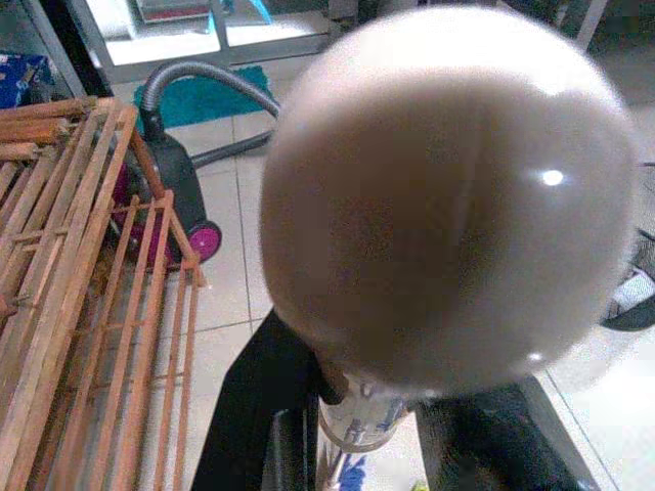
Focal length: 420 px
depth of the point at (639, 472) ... 652mm
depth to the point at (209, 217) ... 1032mm
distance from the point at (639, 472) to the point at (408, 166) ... 848mm
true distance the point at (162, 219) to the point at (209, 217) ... 307mm
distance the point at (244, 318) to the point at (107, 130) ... 434mm
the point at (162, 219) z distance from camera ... 727mm
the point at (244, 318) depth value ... 850mm
